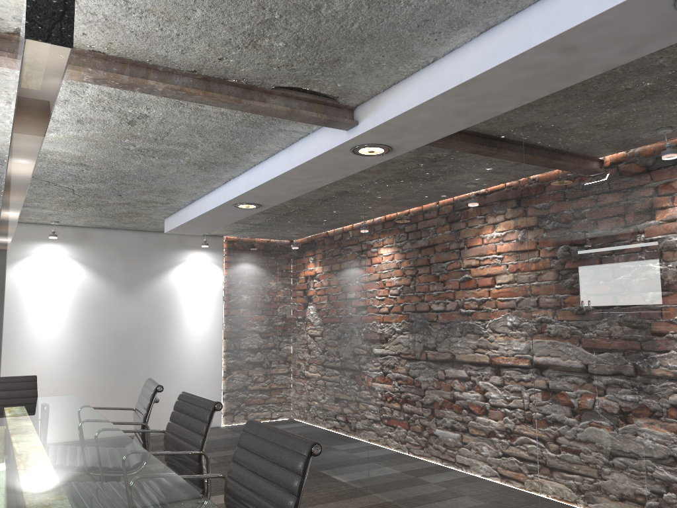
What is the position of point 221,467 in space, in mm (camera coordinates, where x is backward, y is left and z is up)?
(-4727, 941, -1719)

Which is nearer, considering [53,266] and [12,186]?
[12,186]

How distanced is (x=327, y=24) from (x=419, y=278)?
2032 mm

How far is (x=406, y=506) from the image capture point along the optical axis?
3674 millimetres

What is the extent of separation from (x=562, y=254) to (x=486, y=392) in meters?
0.87

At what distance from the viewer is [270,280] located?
5.61m

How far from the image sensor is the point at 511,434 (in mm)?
2983

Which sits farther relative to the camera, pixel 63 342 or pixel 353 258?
pixel 63 342

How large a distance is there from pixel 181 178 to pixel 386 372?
6.32 feet

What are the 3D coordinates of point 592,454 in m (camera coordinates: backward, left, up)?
(-2.59, -1.12, -0.88)

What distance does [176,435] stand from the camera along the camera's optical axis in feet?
8.66

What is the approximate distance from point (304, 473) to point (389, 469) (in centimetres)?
244

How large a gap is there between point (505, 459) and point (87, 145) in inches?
111

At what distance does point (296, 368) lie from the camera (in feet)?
16.6

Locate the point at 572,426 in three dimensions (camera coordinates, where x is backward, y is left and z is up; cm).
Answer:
(-268, -107, -79)

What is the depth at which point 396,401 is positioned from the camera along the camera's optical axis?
3.82 meters

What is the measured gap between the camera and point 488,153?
10.5ft

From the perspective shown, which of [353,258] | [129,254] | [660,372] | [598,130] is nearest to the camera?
[660,372]

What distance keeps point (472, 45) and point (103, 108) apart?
1.68 metres

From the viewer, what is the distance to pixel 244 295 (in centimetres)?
616

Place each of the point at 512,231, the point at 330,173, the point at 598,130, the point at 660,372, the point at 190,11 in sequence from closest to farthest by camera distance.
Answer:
the point at 190,11
the point at 660,372
the point at 598,130
the point at 512,231
the point at 330,173

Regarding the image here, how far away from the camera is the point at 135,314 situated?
6.21 metres

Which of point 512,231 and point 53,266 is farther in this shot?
point 53,266
